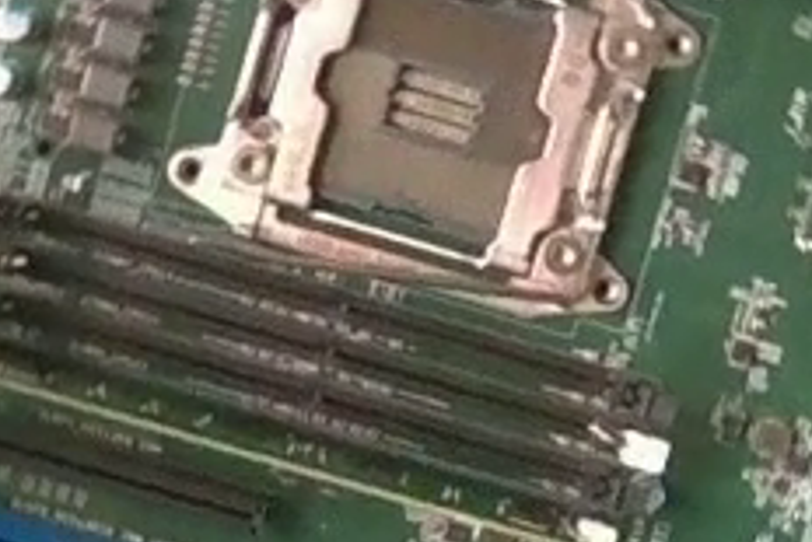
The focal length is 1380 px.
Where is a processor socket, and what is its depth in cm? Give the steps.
Location: (435, 99)
Edges: (245, 57), (623, 160)
Size in pixels = sqrt((623 - 245)^2 + (160 - 57)^2) = 392 px
True size: about 8.4 cm
Depth = focal length * true size / size in pixels = 1380 * 8.4 / 392 = 29.6 cm
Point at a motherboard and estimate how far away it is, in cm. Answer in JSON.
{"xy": [344, 155], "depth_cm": 29.8}
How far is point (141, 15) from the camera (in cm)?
29.8
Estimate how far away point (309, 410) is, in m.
0.30
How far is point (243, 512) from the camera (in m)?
0.30
